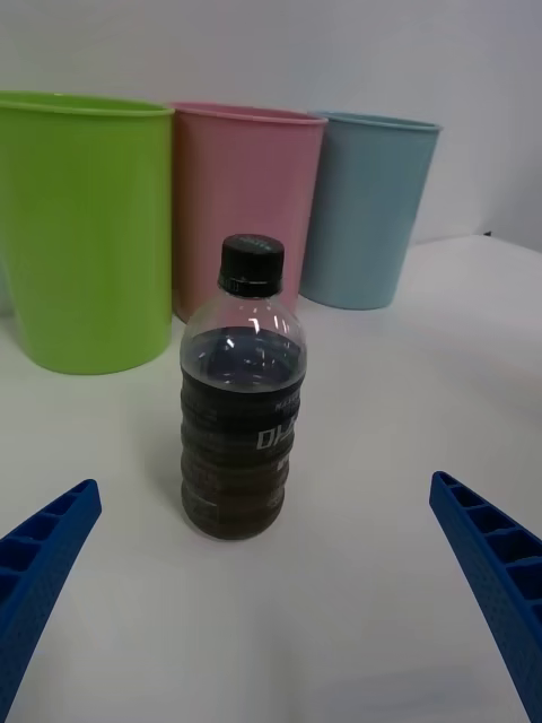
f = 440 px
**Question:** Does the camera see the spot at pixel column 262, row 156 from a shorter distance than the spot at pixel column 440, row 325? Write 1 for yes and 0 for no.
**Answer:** 1

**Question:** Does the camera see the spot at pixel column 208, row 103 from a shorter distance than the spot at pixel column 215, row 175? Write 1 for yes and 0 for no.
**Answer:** 0

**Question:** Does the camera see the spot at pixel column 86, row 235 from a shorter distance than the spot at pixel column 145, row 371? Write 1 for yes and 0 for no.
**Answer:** 1

